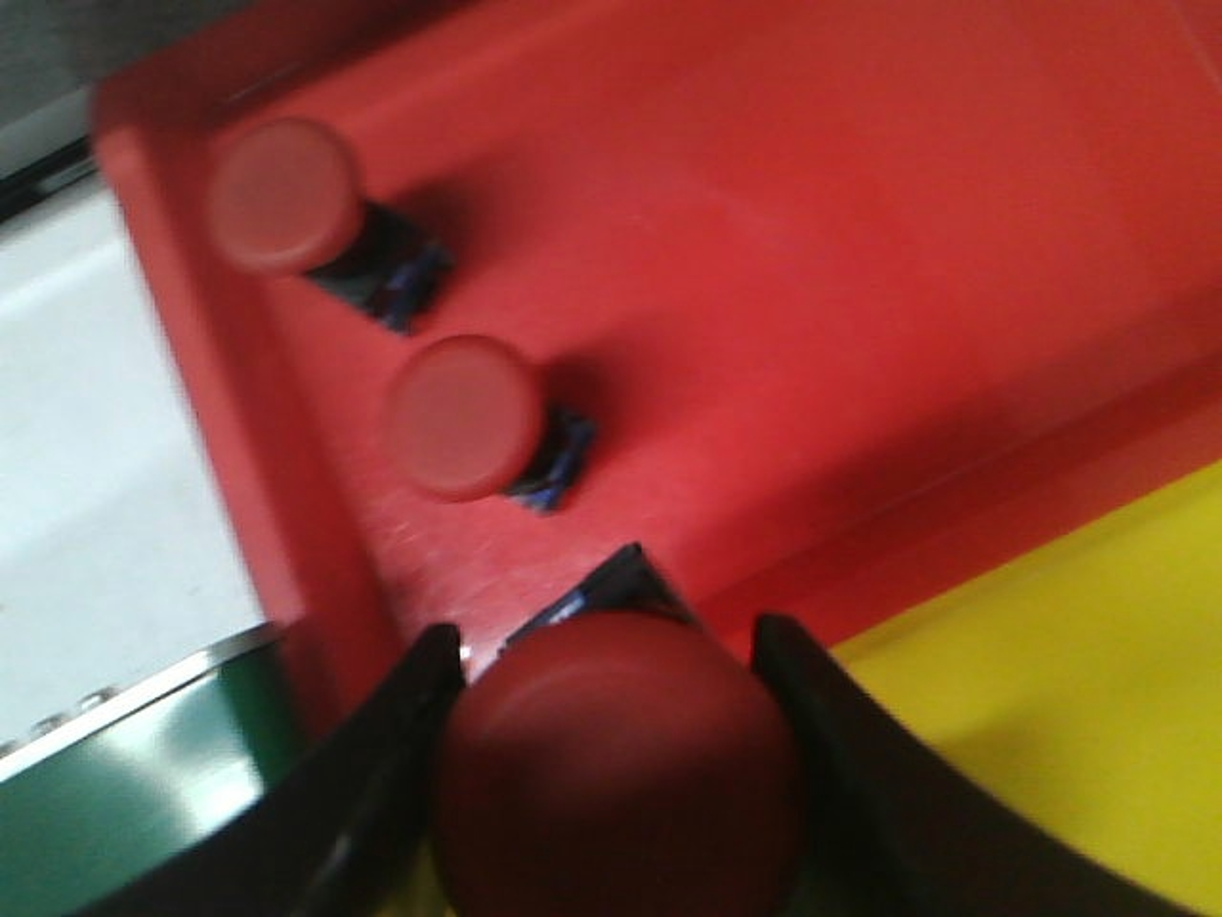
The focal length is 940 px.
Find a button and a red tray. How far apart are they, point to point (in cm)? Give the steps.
Button: at (287, 205), depth ~ 22.5 cm
Red tray: at (867, 268), depth ~ 28.0 cm
Gap across the image ~ 15.4 cm
Depth gap = 28.0 - 22.5 = 5.5 cm
Total distance = sqrt(gap across the image**2 + depth gap**2) = sqrt(15.4**2 + 5.5**2) = 16.4 cm
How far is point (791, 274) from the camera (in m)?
0.283
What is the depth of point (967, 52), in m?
0.286
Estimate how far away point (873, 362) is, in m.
0.276
